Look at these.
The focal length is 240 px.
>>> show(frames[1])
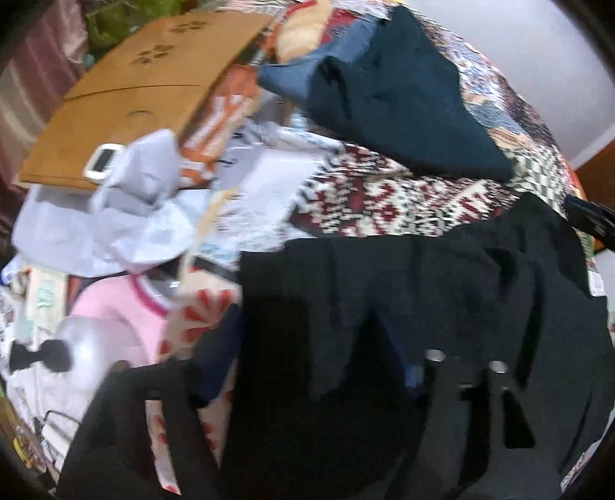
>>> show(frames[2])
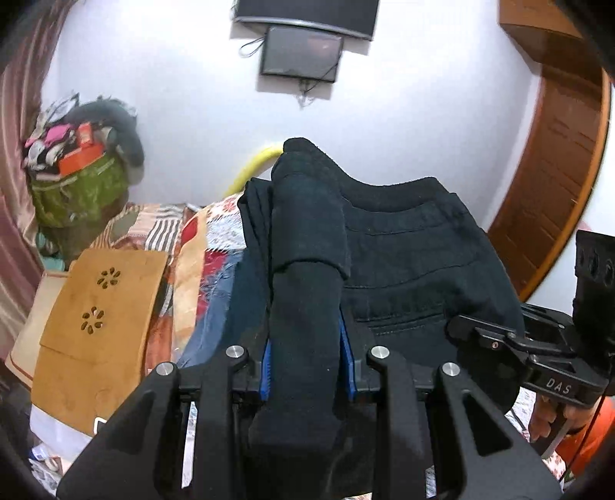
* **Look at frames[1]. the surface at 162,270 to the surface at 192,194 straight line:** 9 cm.
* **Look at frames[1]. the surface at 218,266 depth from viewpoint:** 12 cm.
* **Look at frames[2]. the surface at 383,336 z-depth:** 13 cm.
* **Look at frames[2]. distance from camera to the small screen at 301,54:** 86 cm.
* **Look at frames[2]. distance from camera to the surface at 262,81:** 99 cm.
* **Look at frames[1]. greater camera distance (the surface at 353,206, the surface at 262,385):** The surface at 353,206.
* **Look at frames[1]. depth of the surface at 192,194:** 23 cm.
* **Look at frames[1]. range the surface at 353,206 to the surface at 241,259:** 9 cm.
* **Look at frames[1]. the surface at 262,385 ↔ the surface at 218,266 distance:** 7 cm.
